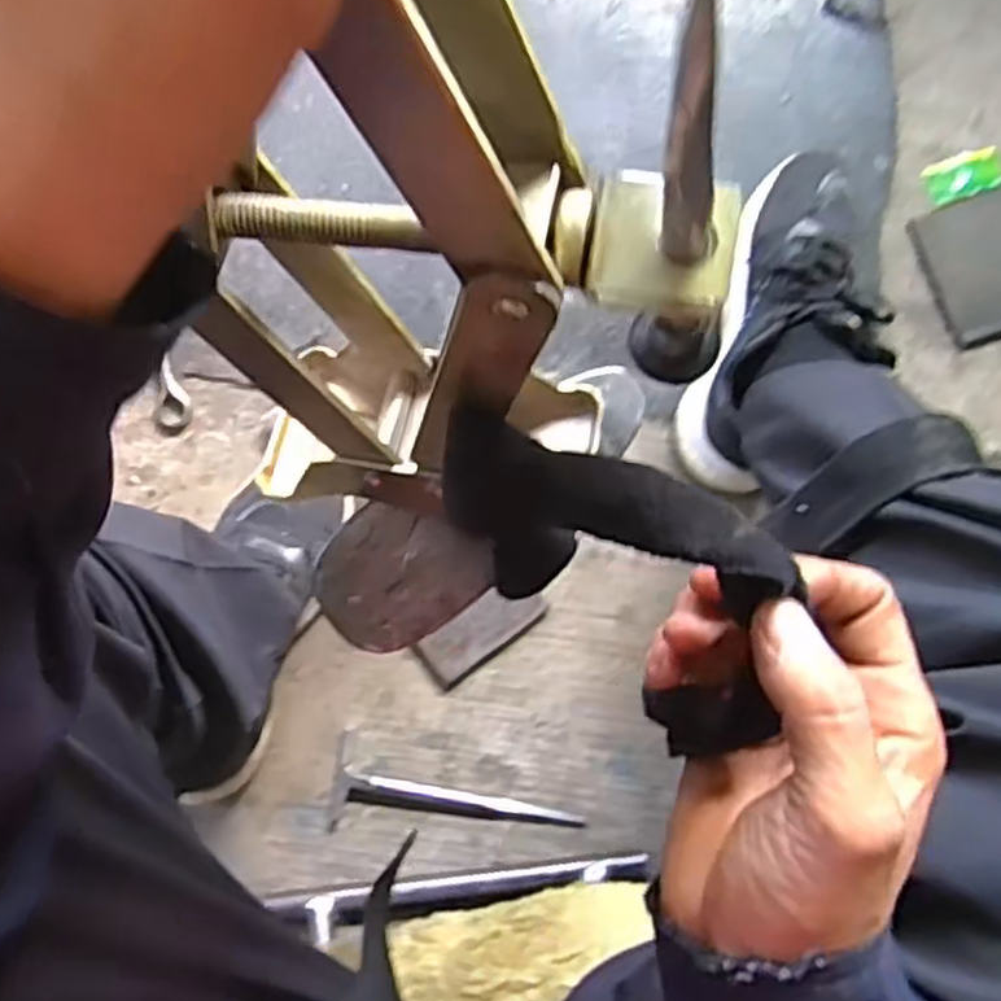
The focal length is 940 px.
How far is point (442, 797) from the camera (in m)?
0.71
